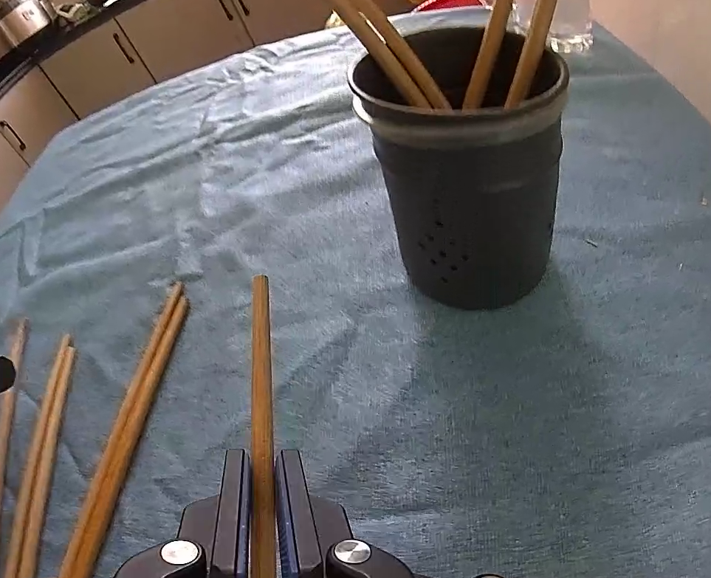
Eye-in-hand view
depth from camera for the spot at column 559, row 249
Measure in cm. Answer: ~21.1 cm
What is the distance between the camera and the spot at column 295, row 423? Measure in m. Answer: ~0.182 m
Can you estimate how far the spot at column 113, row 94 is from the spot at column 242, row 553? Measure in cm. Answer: ~167.9 cm
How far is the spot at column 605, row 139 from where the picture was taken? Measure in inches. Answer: ~10.1 in
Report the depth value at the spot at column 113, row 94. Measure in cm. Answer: ~133.7 cm
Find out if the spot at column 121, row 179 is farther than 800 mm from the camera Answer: No
